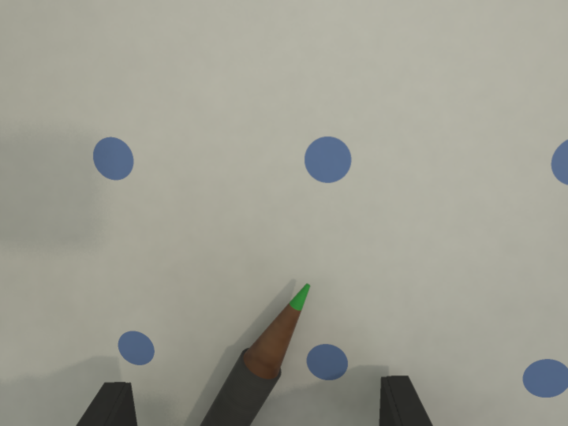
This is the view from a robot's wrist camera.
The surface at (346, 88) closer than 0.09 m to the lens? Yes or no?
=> No.
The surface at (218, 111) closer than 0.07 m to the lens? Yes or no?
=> No.
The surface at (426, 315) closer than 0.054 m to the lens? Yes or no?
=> No.
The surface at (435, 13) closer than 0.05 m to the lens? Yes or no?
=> No.
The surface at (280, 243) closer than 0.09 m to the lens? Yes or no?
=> No.
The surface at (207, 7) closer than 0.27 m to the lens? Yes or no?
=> Yes.
